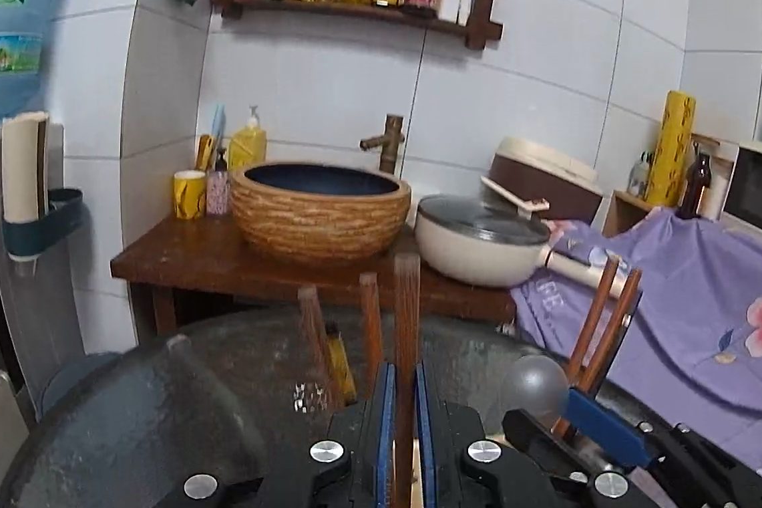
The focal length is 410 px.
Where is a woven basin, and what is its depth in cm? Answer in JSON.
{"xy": [320, 212], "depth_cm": 68.3}
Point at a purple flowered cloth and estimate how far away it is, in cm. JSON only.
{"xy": [742, 325], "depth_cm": 62.5}
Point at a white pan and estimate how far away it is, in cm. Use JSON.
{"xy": [482, 245], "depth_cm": 72.6}
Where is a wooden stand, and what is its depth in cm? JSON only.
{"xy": [195, 265], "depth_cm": 68.1}
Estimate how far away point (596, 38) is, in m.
1.001
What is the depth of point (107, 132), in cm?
59.5
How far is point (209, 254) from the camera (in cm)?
73.9
